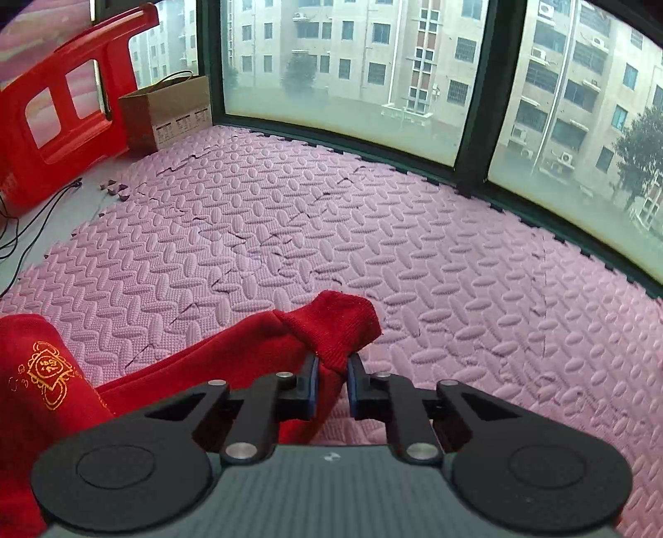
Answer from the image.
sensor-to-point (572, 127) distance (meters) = 0.312
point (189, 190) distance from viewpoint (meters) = 0.401
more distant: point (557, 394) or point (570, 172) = point (570, 172)
